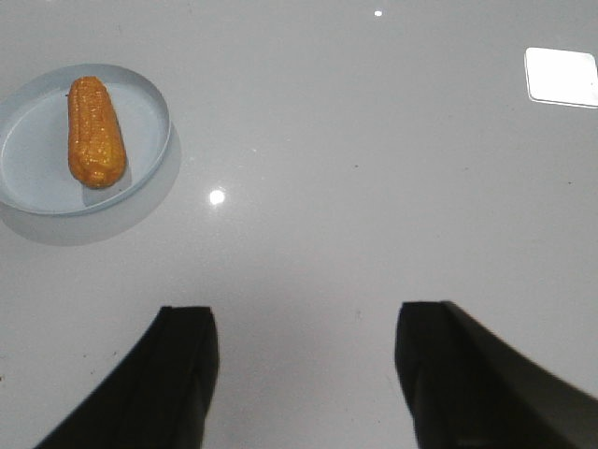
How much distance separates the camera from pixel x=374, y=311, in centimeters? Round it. It's roughly 39 centimeters from the lens.
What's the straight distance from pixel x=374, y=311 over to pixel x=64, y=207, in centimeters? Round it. 30 centimeters
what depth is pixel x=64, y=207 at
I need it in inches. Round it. Around 17 inches.
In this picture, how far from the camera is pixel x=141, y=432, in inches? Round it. It's about 3 inches away.
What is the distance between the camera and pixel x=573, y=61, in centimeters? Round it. I'd say 54 centimeters.
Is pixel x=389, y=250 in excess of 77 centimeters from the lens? No.
